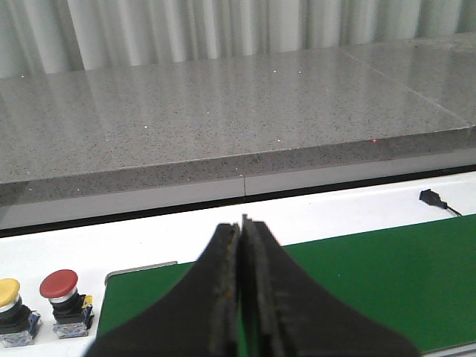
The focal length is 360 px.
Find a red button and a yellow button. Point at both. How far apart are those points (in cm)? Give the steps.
Red button: at (58, 284), depth ≈ 39.5 cm
Yellow button: at (9, 285), depth ≈ 39.7 cm
Gap in the image plane ≈ 5.5 cm
Depth gap = 39.7 - 39.5 = 0.2 cm
Distance = √(gap in the image plane² + depth gap²) = √(5.5² + 0.2²) = 5.5 cm
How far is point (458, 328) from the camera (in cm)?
31.7
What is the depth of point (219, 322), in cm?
6.1
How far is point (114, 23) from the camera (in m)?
1.044
